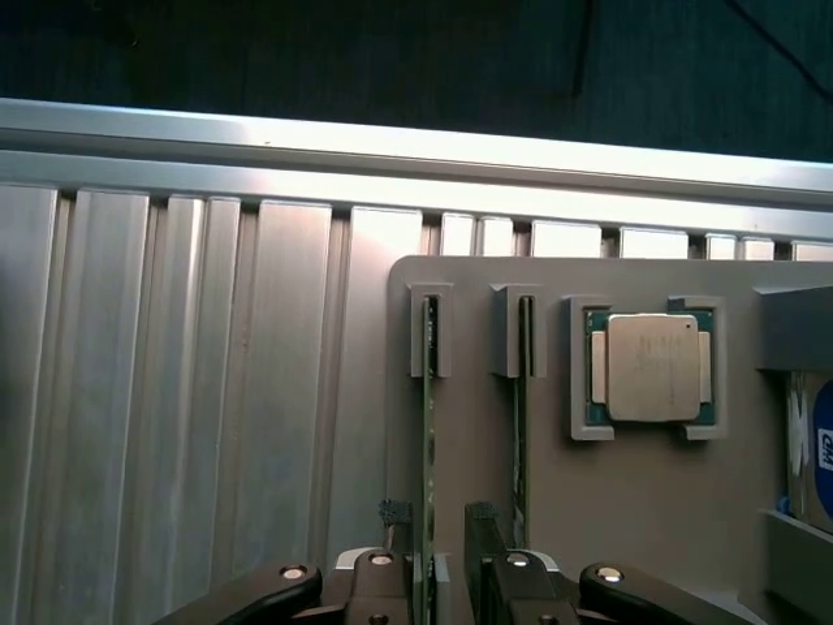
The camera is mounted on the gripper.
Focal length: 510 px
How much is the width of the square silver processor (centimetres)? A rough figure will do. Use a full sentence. Edge to edge, the square silver processor spans 4 centimetres.
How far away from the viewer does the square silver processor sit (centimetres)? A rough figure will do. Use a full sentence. From the viewpoint of this photo, the square silver processor is 20 centimetres away.
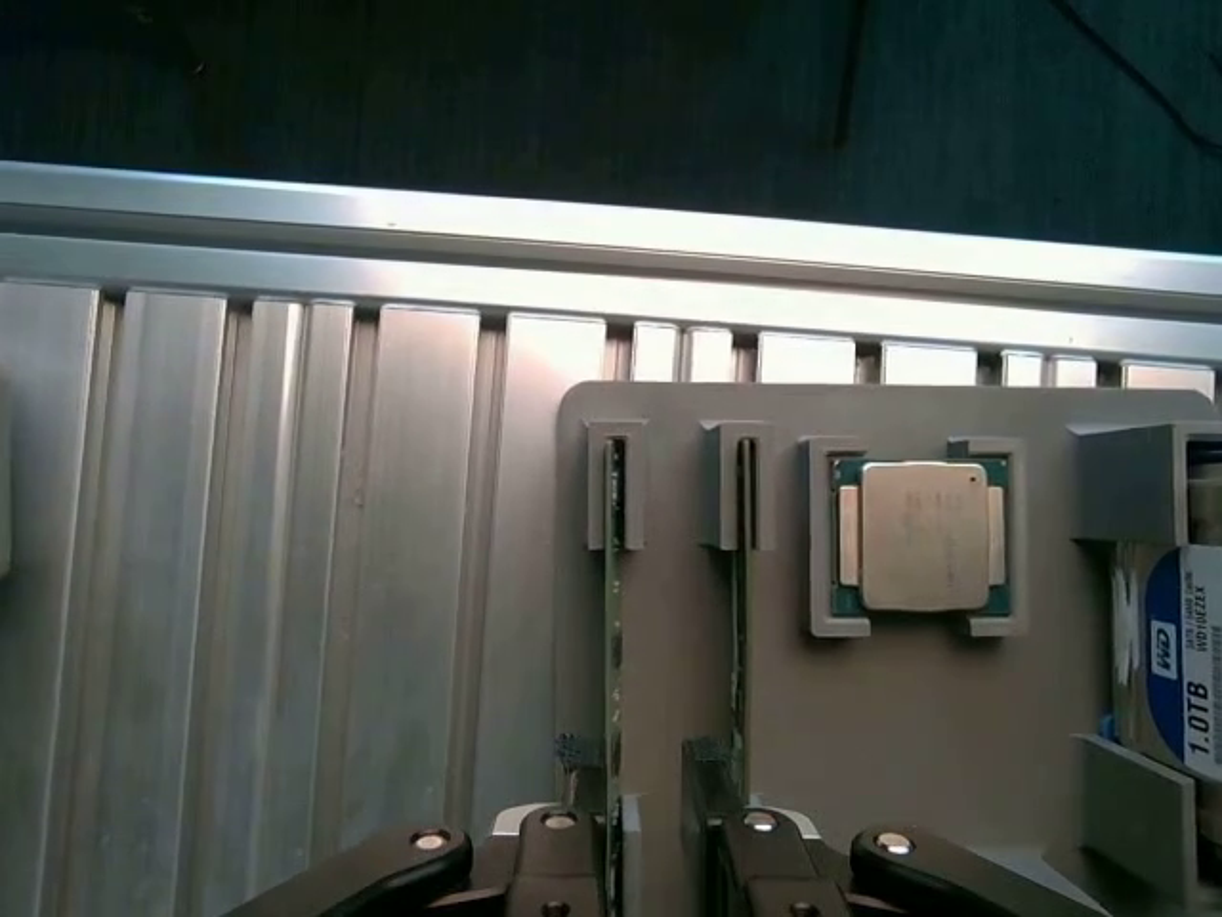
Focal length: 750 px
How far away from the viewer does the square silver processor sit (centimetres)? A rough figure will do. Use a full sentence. From the viewpoint of this photo, the square silver processor is 22 centimetres away.
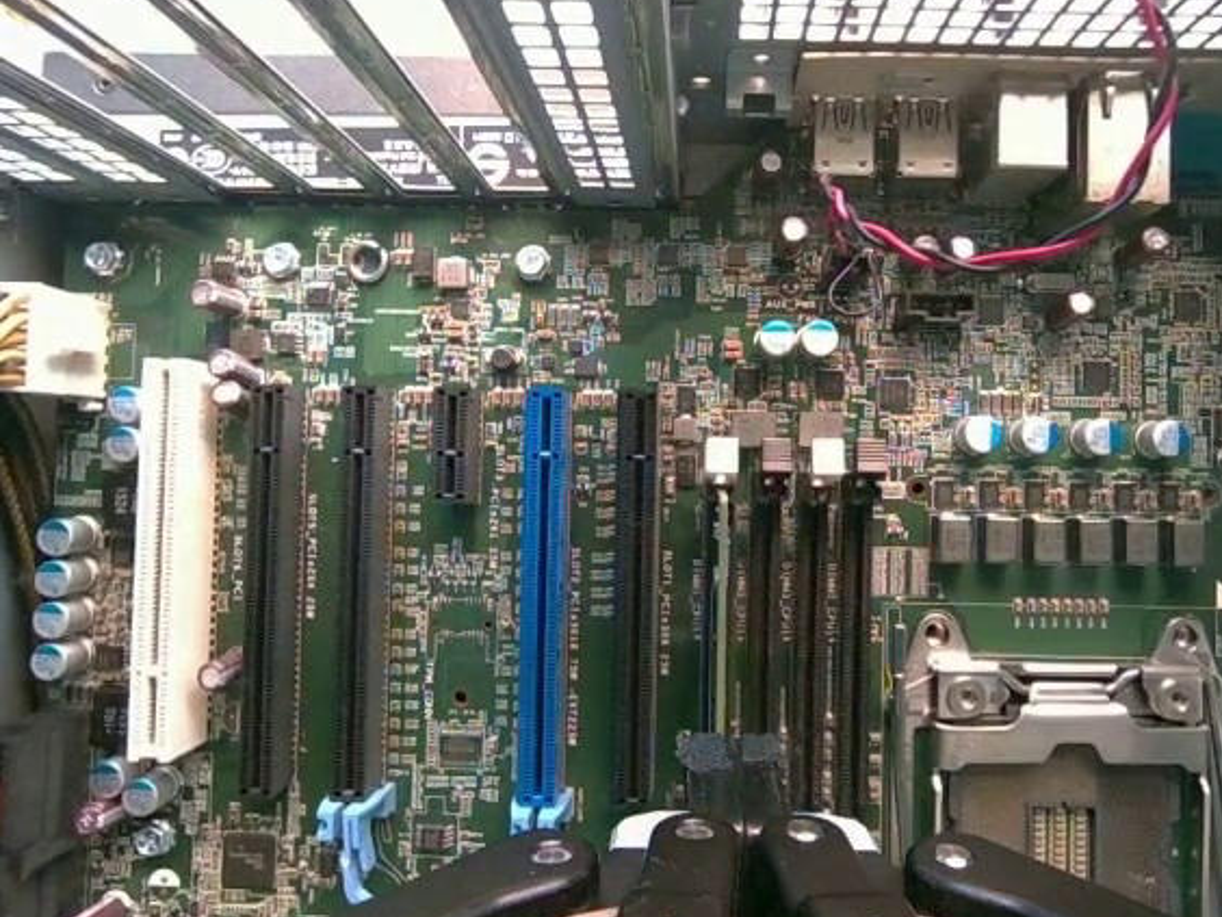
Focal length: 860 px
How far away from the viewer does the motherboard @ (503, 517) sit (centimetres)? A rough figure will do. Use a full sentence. From the viewpoint of this photo, the motherboard @ (503, 517) is 20 centimetres away.
